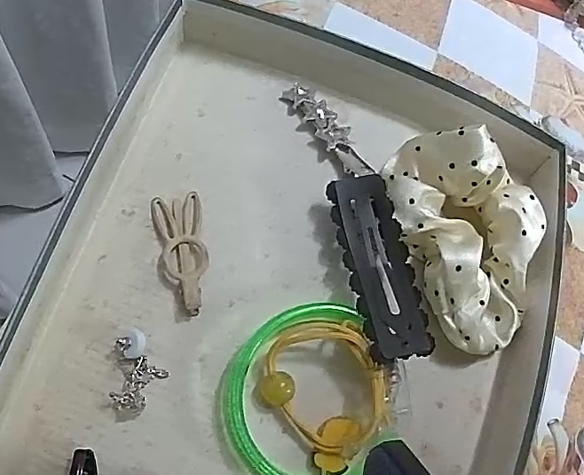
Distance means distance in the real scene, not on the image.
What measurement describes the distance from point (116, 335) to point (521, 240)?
179mm

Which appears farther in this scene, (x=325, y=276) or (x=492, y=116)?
(x=492, y=116)

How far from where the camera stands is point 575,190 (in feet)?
0.980

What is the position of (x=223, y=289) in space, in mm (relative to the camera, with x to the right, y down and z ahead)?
(-29, 22, 230)

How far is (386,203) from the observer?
0.239 metres

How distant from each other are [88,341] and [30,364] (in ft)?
0.087

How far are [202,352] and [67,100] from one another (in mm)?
584

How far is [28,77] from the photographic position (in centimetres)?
59.5

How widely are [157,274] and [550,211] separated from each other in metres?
0.195

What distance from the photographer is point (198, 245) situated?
23.2 centimetres

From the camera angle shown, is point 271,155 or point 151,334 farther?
point 271,155

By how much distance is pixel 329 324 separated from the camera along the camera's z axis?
0.720 feet

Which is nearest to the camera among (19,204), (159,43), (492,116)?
(159,43)

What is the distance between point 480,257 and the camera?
23.3cm

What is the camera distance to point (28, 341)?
0.199 meters

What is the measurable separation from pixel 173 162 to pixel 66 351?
9.9 cm

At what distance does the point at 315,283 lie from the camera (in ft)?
0.784

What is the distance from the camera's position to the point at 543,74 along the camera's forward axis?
326 millimetres

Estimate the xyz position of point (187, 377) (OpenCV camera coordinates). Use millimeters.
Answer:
(-41, 57, 214)

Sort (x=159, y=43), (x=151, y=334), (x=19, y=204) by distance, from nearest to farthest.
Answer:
(x=151, y=334), (x=159, y=43), (x=19, y=204)

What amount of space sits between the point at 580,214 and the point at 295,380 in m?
0.200

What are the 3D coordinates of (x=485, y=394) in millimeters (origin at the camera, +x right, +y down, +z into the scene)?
(95, 69, 240)
